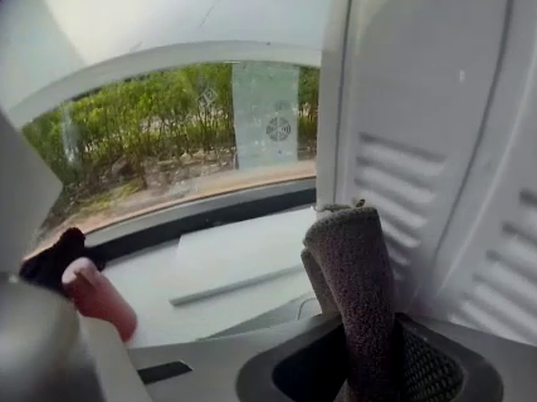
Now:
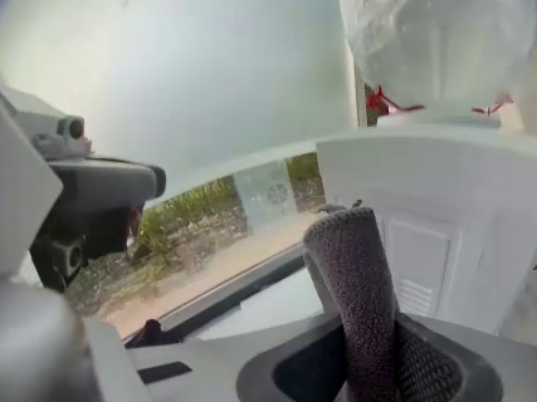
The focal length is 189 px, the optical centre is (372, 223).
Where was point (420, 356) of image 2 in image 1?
on the gripper
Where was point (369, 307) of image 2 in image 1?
on the gripper
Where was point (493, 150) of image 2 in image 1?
moved
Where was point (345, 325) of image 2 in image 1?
on the gripper
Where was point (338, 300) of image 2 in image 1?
on the gripper
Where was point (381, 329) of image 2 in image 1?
on the gripper
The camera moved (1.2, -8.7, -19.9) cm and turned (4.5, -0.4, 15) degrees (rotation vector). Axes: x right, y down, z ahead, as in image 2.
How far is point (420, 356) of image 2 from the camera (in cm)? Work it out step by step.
In image 1: it moves with the camera, so can't triangulate
Estimated depth ≈ 7.6 cm
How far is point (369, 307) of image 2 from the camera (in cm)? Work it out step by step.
In image 1: it moves with the camera, so can't triangulate
Estimated depth ≈ 8.8 cm
